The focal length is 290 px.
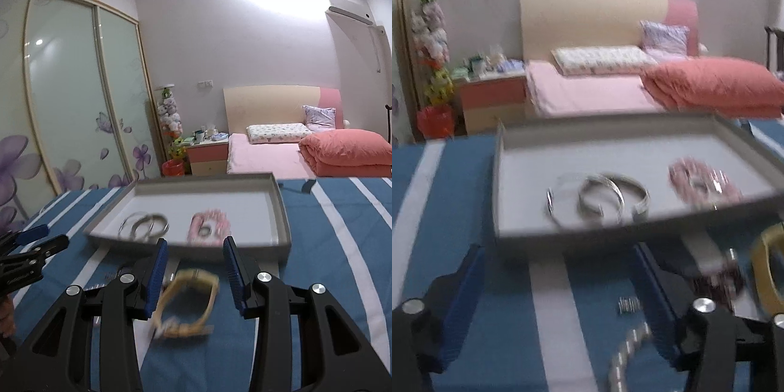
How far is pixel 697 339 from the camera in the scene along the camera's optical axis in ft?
0.227

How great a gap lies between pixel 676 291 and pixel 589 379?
0.101 meters

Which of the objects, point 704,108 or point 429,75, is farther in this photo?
point 429,75

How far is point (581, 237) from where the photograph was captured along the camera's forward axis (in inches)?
8.08

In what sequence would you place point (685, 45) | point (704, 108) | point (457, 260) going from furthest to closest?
point (685, 45), point (704, 108), point (457, 260)

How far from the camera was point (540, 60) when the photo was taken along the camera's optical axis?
6.374 ft

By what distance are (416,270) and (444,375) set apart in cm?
9.6

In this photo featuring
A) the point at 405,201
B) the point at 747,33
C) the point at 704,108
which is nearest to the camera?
the point at 405,201

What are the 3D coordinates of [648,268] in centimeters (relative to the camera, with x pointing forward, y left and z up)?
(10.1, -2.2, -2.6)

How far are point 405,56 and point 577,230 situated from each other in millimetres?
2168

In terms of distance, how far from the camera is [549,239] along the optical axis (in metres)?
0.199

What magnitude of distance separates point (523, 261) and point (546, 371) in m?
0.090

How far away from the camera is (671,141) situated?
38.8 cm

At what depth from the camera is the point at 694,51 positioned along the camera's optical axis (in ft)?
6.978

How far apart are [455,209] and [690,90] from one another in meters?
1.123

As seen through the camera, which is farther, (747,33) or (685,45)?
(747,33)

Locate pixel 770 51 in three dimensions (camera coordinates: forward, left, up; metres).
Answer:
(1.991, -1.684, 1.246)

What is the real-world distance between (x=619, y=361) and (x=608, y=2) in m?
2.252

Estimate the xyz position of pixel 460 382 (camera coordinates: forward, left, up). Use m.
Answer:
(0.135, 0.072, -0.114)

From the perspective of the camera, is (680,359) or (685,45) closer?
(680,359)

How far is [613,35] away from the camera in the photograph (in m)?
1.949

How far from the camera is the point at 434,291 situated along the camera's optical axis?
7.9cm

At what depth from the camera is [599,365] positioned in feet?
0.506
